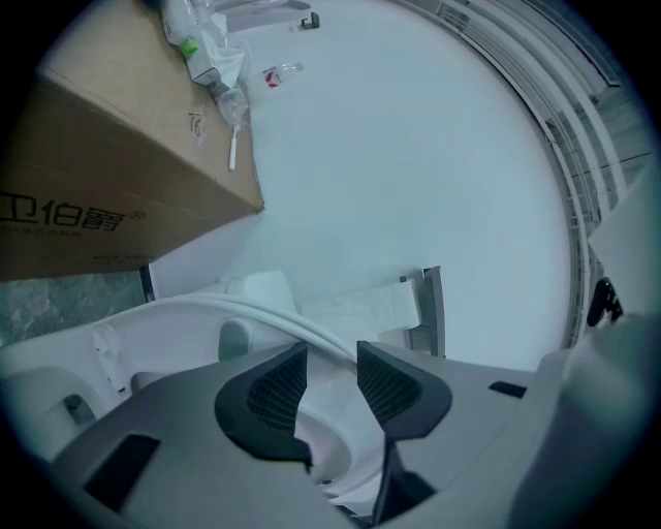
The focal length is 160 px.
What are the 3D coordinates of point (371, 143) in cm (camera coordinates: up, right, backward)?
(32.6, 10.7, -34.6)

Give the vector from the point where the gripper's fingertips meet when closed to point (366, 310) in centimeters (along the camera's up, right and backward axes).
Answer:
(-3.9, 6.4, -19.9)

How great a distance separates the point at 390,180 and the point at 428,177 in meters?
0.12

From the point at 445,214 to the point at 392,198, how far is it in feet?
0.53

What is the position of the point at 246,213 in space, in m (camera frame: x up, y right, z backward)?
(0.123, -0.200, -0.332)

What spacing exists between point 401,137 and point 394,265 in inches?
14.27

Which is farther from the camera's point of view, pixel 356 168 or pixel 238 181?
pixel 356 168

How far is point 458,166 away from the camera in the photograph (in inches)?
13.80

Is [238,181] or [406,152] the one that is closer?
[238,181]

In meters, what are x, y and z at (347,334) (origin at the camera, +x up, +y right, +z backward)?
(-0.141, 0.034, -0.302)

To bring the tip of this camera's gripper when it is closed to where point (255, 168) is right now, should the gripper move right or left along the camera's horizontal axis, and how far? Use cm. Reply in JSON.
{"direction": "left", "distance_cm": 19.9}

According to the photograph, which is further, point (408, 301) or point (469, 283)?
point (469, 283)

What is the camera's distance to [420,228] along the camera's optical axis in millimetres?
358

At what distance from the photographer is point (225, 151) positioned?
0.21 metres

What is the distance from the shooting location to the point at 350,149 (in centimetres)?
34.6

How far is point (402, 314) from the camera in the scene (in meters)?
0.31

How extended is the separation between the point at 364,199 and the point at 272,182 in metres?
0.23

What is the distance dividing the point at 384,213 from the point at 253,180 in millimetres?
322

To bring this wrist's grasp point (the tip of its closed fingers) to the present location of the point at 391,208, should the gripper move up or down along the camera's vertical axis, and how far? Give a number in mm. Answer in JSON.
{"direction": "up", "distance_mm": 193}

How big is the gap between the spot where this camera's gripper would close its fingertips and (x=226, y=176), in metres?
0.29

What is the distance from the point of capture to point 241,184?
261mm

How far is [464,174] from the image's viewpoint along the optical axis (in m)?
0.35

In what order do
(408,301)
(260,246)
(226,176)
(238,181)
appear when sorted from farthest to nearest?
(260,246), (408,301), (238,181), (226,176)

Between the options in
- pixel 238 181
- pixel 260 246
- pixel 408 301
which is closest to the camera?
pixel 238 181

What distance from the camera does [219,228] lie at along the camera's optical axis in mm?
354

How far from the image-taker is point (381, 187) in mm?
352

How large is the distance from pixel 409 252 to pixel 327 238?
203 mm
